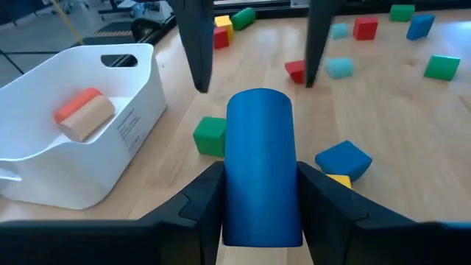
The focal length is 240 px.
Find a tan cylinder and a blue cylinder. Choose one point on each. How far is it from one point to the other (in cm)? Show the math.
Tan cylinder: pixel (92, 115), depth ~ 29.3 cm
Blue cylinder: pixel (262, 223), depth ~ 8.0 cm
Offset across the image ~ 19.5 cm
Depth offset = 29.3 - 8.0 = 21.3 cm
Distance = sqrt(offset across the image**2 + depth offset**2) = sqrt(19.5**2 + 21.3**2) = 28.9 cm
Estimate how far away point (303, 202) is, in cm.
9.1
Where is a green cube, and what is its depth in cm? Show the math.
Pixel: (210, 131)
Opposite edges: (207, 154), (210, 117)
Size in the image = sqrt((210 - 207)**2 + (154 - 117)**2) = 37 px
Physical size ~ 3.9 cm
Depth = focal length * physical size / size in the image = 240 * 3.9 / 37 = 25.3 cm
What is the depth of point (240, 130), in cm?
9.9
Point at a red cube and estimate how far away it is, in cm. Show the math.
Pixel: (365, 26)
Opposite edges: (365, 18), (365, 40)
Size in the image = 40 - 18 = 22 px
Physical size ~ 3.6 cm
Depth = focal length * physical size / size in the image = 240 * 3.6 / 22 = 39.3 cm
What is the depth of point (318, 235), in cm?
7.9
